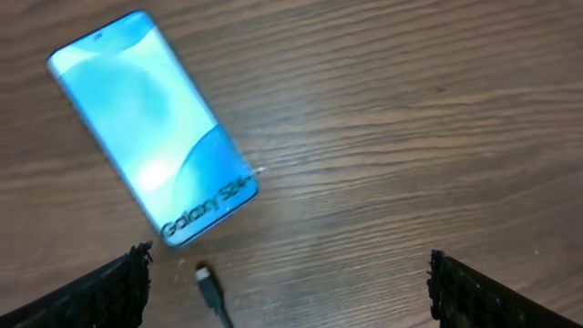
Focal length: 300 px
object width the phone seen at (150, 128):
73mm.
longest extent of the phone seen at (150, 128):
156mm.
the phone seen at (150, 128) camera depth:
203mm.
